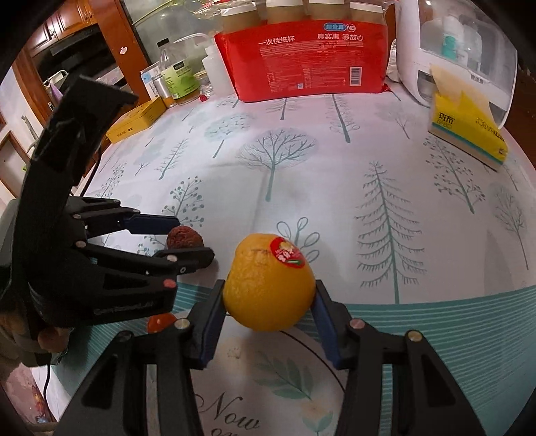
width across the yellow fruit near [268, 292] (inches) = 1.8
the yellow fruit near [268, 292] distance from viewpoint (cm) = 9.3
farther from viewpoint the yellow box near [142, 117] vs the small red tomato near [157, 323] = yellow box
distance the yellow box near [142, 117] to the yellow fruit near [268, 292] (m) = 0.516
